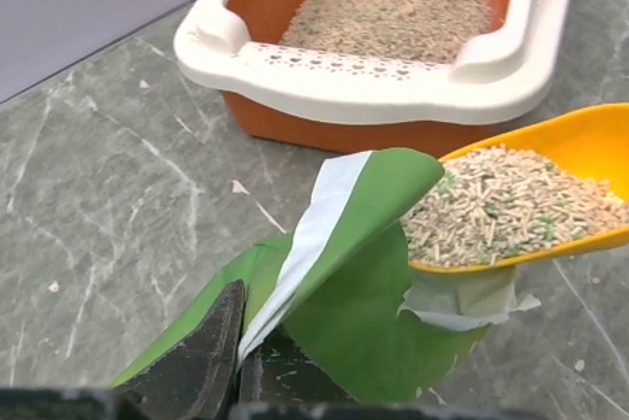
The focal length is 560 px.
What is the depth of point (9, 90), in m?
0.641
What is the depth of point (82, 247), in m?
0.483
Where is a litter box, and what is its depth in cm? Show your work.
Pixel: (305, 97)
Edge pixels: (183, 21), (563, 21)
Apparent size = 563 - 183 = 380 px
Physical size ≈ 28.6 cm
Distance = focal length · physical size / apparent size = 560 · 28.6 / 380 = 42.1 cm
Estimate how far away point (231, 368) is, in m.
0.091
